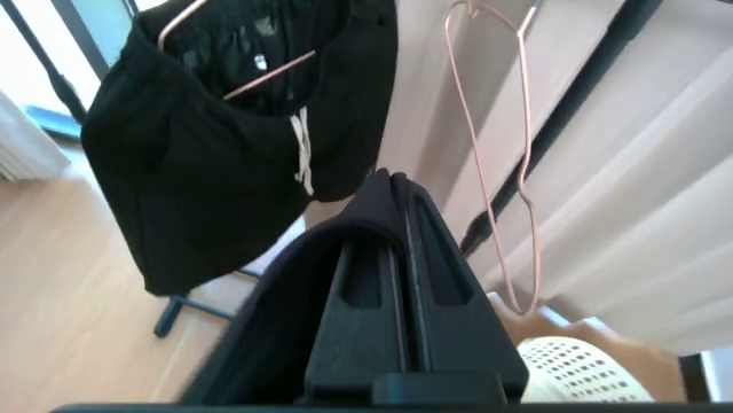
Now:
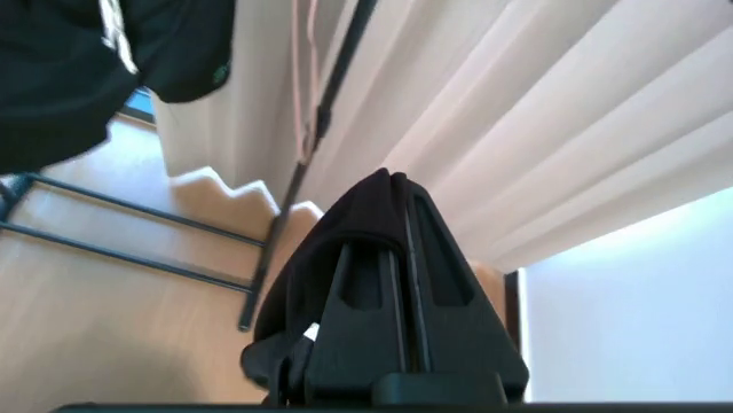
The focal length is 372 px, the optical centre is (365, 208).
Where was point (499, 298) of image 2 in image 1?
[676, 389]
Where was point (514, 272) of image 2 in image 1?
[695, 355]
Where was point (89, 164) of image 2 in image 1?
hidden
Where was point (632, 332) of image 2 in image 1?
out of view
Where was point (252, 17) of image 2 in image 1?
[397, 121]
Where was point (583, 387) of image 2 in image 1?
out of view
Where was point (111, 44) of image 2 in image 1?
[300, 177]
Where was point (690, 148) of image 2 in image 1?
out of view
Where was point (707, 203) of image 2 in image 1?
out of view
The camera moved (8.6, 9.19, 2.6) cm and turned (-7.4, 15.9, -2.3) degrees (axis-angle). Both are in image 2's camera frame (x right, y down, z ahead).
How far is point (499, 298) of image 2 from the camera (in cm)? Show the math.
Match in image 1: (676, 389)
Lens distortion: small
With the camera's turn undone = (676, 389) rotated by (7.4, -15.9, 2.3) degrees = (516, 318)
Disparity in y = 318 - 298 = 20 px
Pixels from centre = 318 - 208 = 110 px
Depth = (focal length × move down - pixels from centre × move ahead) / disparity = (372 × 9.19 - 110 × 2.6) / 20 = (3418.68 - 286) / 20 = 3132.68 / 20 = 156.6 cm
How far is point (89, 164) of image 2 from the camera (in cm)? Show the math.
Match in image 1: hidden, so can't triangulate
Depth by eye ≈ 122.2 cm
